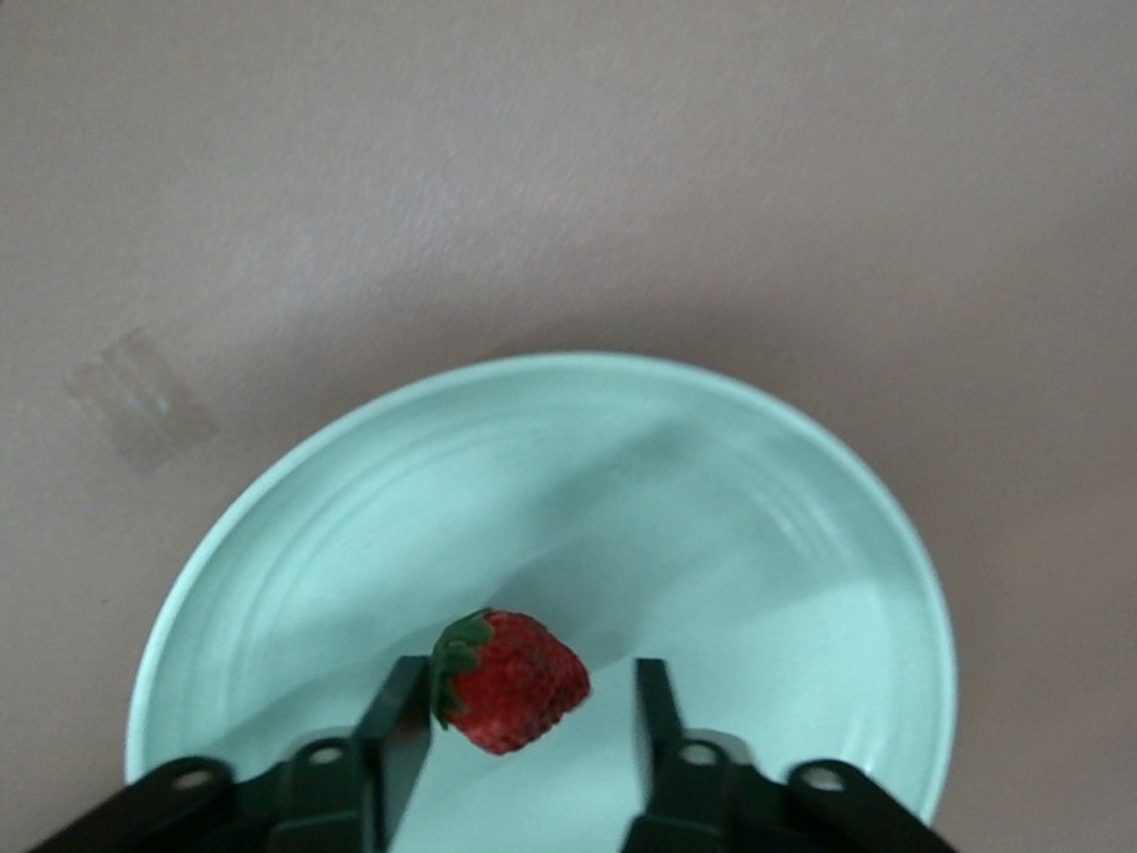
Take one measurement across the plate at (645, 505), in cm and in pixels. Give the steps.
Real size ≈ 17.8 cm
Edge pixels: (166, 602), (942, 602)
Size in the image = 942 − 166 = 776 px
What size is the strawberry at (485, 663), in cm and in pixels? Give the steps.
Real size ≈ 3.2 cm
Edge pixels: (453, 624), (544, 733)
Size in the image = √((544 − 453)² + (733 − 624)²) = 142 px
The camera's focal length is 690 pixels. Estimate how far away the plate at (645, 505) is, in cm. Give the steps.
Distance from the camera = focal length × real size ÷ size in the image = 690 × 17.8 ÷ 776 = 15.8 cm
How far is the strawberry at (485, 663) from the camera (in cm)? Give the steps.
Distance from the camera = focal length × real size ÷ size in the image = 690 × 3.2 ÷ 142 = 15.5 cm
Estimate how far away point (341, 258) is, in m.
0.161
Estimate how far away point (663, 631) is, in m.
0.181
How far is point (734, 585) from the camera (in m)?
0.180
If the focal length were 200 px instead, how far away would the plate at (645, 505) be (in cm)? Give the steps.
Distance from the camera = focal length × real size ÷ size in the image = 200 × 17.8 ÷ 776 = 4.6 cm
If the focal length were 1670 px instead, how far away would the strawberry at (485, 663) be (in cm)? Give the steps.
Distance from the camera = focal length × real size ÷ size in the image = 1670 × 3.2 ÷ 142 = 37.6 cm
